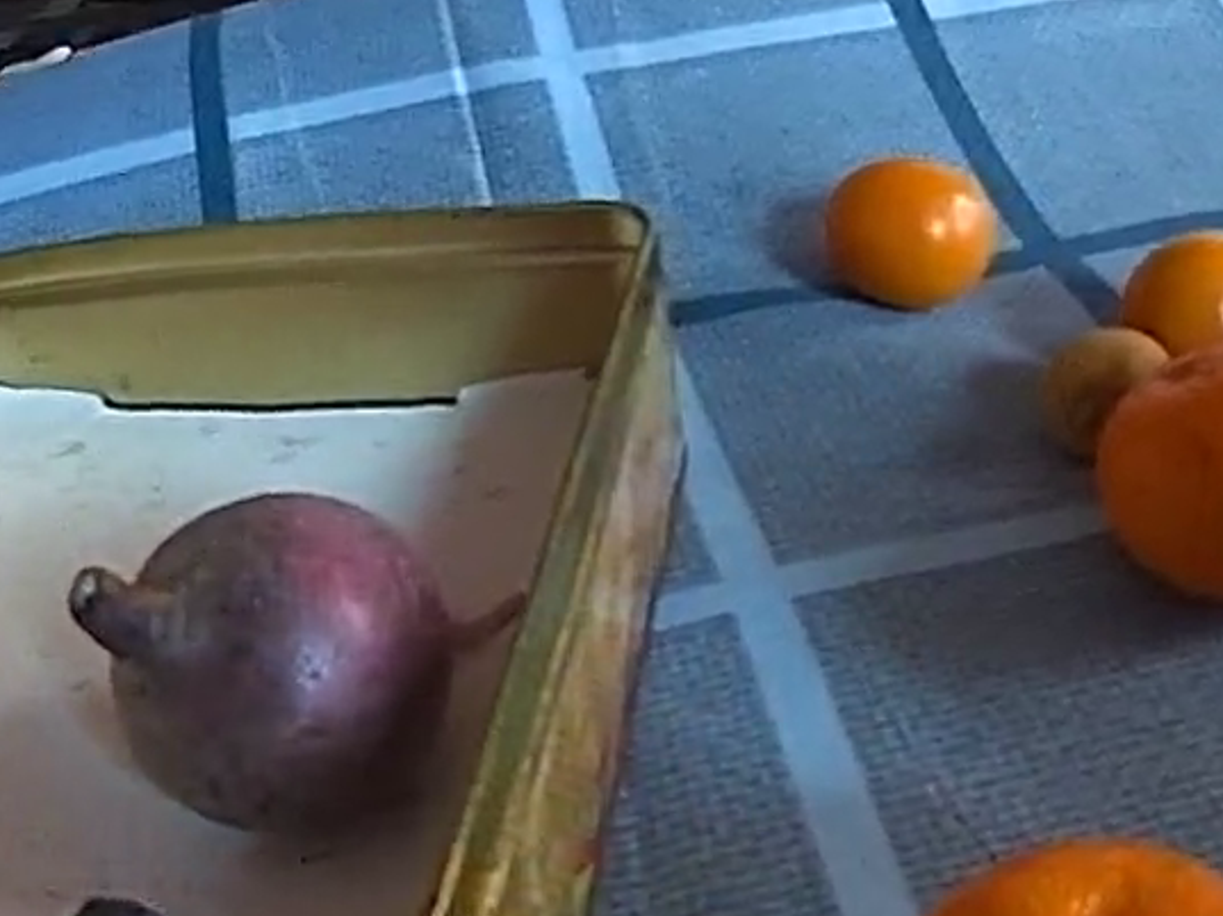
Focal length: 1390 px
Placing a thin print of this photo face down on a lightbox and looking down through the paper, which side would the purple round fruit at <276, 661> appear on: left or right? right
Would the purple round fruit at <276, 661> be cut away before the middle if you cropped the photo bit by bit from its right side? no
